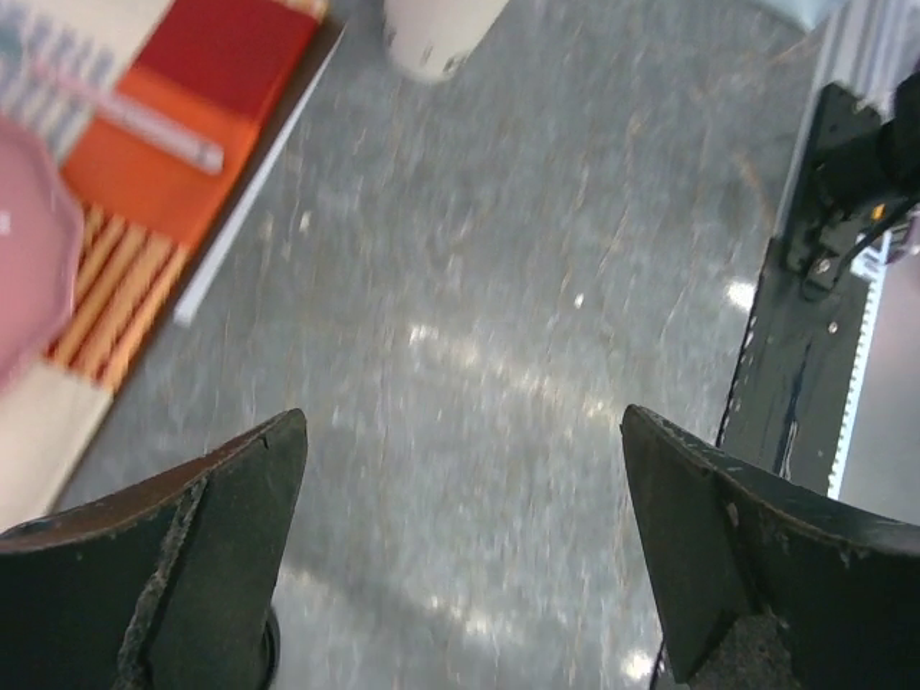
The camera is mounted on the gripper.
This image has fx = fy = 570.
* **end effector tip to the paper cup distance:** 30.0cm
